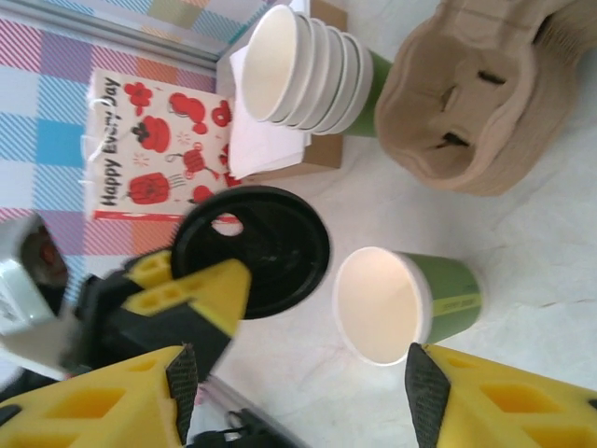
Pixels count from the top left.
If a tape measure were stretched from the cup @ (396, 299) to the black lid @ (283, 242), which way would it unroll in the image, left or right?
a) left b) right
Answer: a) left
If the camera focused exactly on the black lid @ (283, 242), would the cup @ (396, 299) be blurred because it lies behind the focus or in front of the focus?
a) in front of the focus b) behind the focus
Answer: b) behind the focus
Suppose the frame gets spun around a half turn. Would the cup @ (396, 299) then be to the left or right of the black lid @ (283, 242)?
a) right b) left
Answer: b) left
